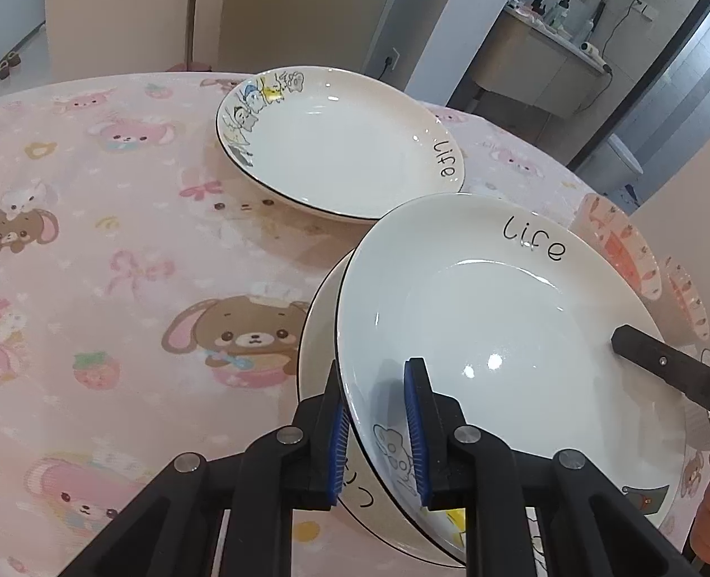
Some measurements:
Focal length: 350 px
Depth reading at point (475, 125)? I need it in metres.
0.378 meters
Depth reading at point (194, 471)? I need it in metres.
0.065 meters
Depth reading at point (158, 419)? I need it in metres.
0.141 meters
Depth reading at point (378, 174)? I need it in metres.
0.271 meters
